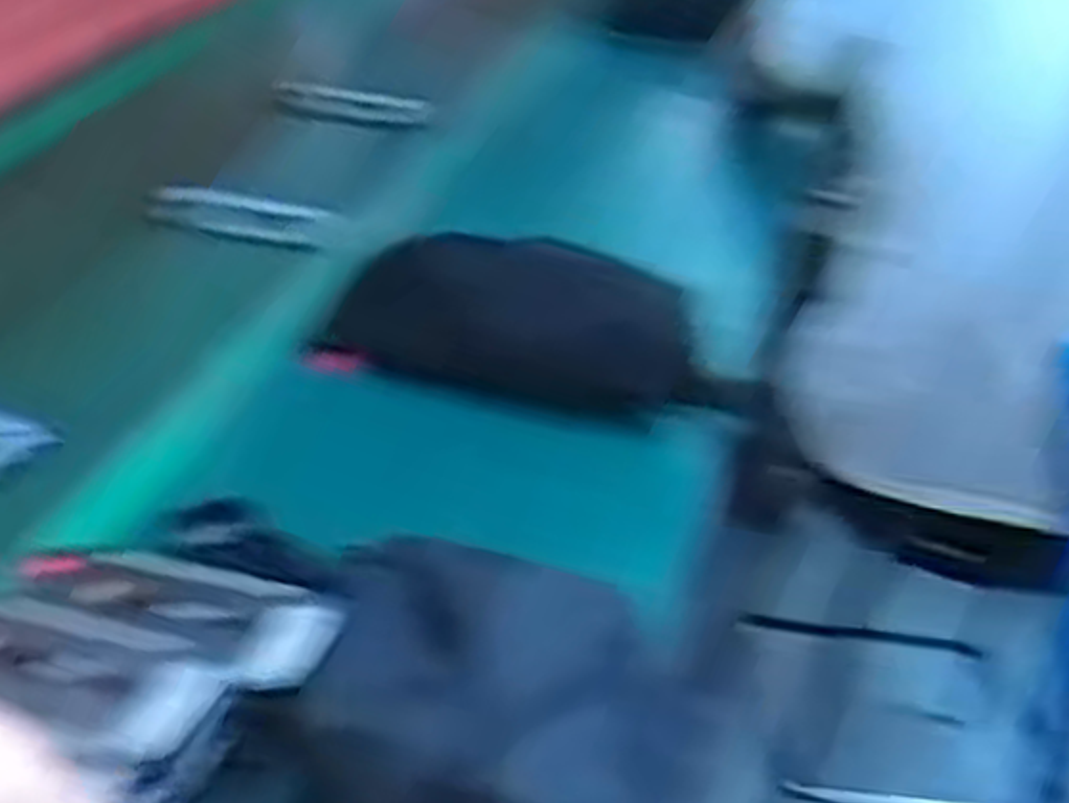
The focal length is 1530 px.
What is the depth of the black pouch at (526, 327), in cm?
104.6
